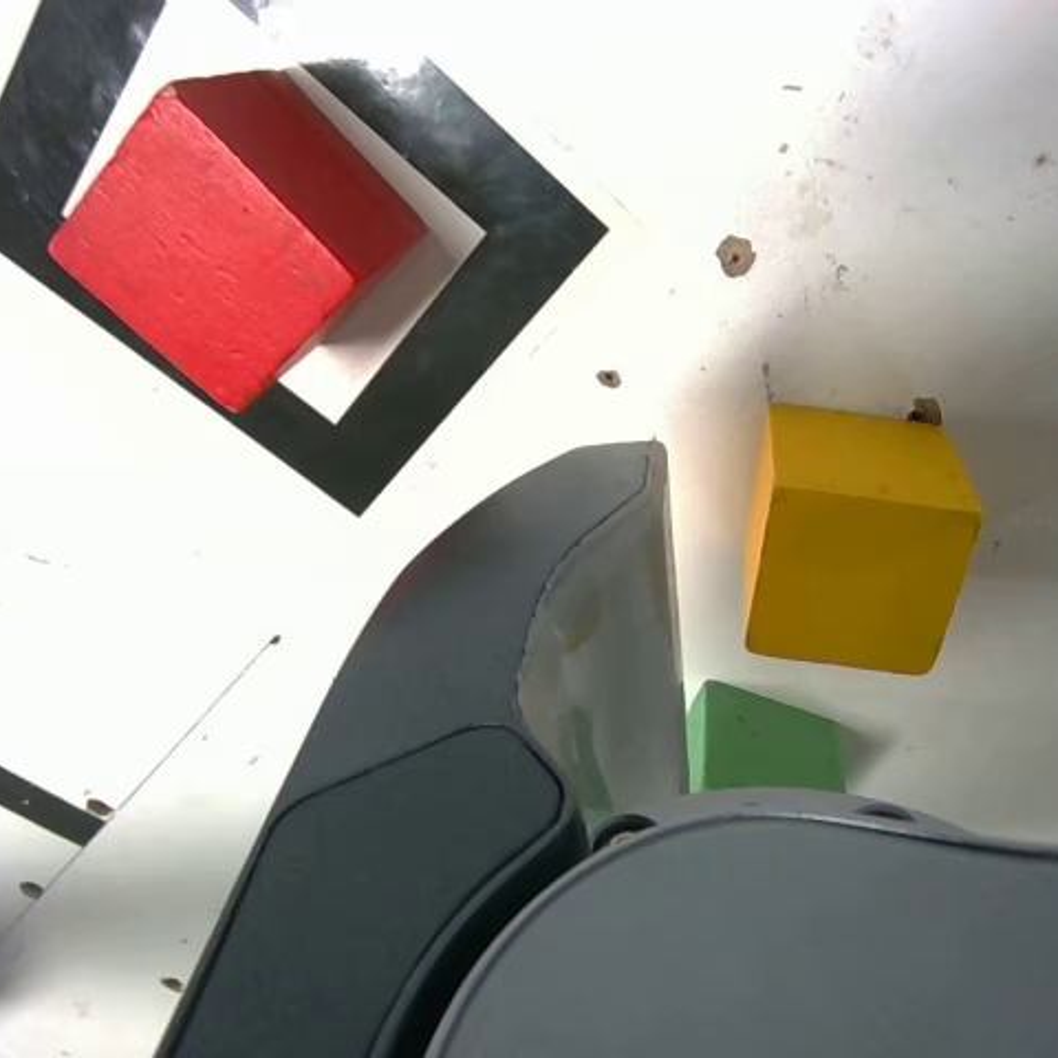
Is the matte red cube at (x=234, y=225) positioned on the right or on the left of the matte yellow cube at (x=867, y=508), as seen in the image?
Left
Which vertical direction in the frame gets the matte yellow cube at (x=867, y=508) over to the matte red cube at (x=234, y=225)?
Up
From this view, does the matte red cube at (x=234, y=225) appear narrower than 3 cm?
No
